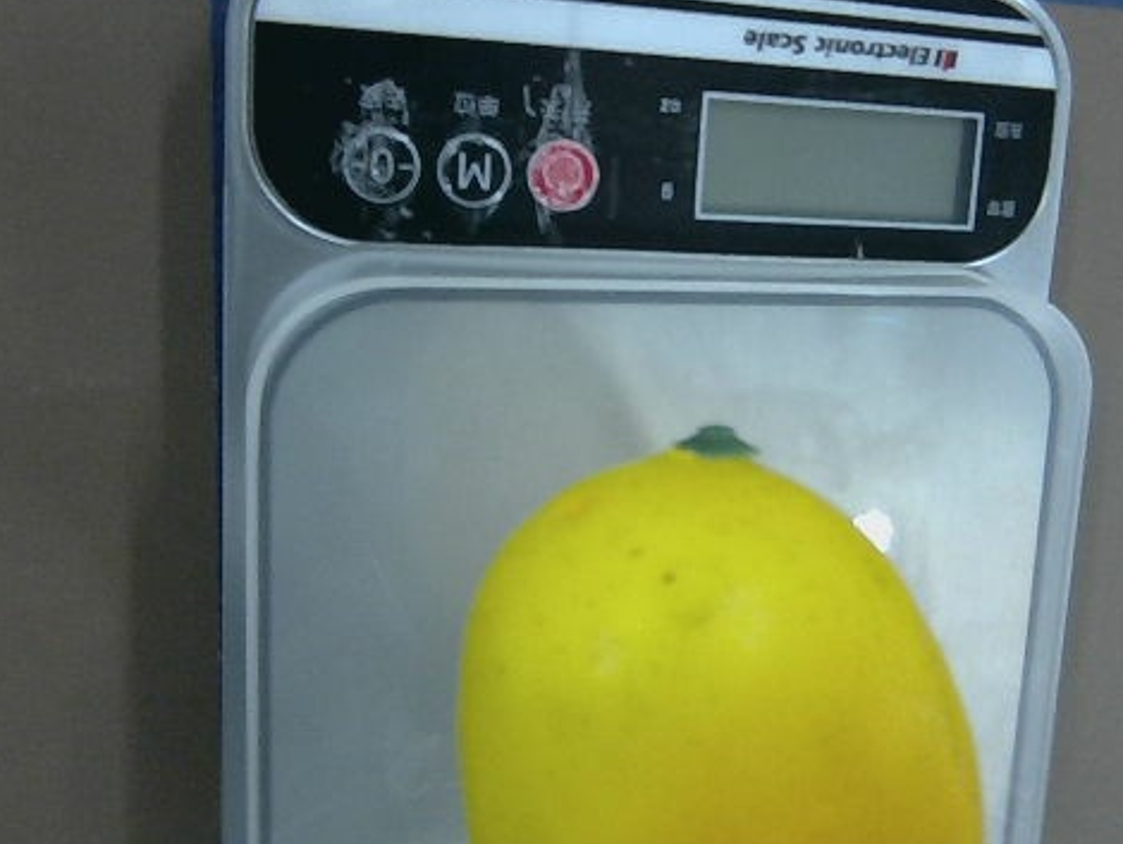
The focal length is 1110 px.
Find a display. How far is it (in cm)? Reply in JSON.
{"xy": [784, 161], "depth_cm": 19.4}
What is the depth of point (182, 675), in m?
0.200
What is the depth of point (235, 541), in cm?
17.0
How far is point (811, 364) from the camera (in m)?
0.189
